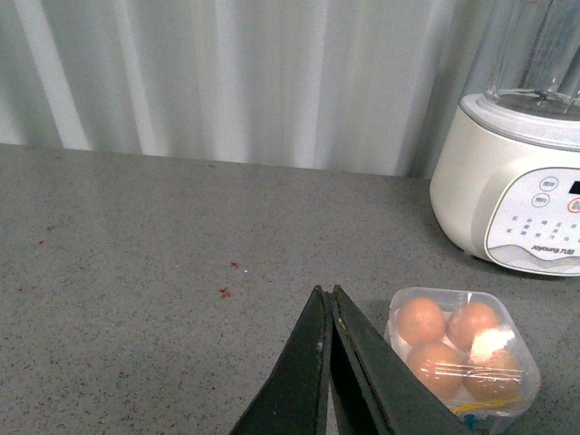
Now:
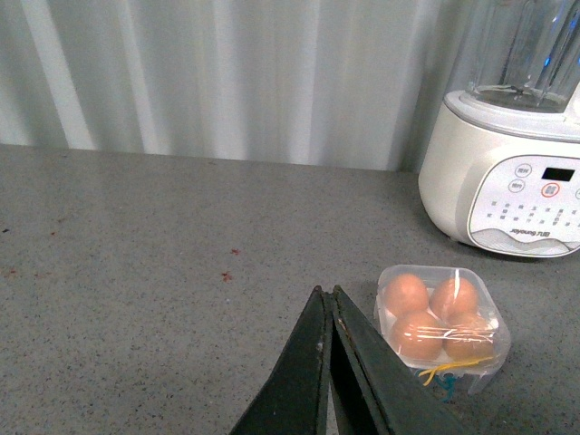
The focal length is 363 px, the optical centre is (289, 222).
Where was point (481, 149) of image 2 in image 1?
[502, 160]
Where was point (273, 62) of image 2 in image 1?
[277, 60]
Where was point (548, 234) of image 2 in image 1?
[573, 251]
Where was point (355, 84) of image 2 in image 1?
[364, 85]
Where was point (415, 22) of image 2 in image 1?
[429, 20]
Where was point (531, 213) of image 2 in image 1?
[555, 229]
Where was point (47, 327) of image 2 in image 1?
[28, 350]
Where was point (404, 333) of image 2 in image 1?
[420, 368]
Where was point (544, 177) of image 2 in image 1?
[571, 191]
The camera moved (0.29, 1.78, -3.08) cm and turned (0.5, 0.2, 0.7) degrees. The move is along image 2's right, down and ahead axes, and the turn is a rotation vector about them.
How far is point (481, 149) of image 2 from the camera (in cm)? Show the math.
In image 1: (502, 160)
Lens distortion: small
Corrected for the turn = (502, 160) rotated by (-0.5, -0.2, -0.7) degrees = (499, 161)
Shift in x = 499 - 481 = 18 px
Pixels from centre = 499 - 289 = 210 px
Depth = (focal length * move right - pixels from centre * move ahead) / shift = (363 * 0.29 - 210 * (-3.08)) / 18 = (105.27 - (-646.8)) / 18 = 752.07 / 18 = 41.8 cm
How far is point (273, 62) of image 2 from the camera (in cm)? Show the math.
In image 1: (277, 60)
Lens distortion: small
Corrected for the turn = (277, 60) rotated by (-0.5, -0.2, -0.7) degrees = (274, 64)
Shift in y = 64 - 62 = 2 px, too small to triangulate
Depth by eye ~ 61.6 cm
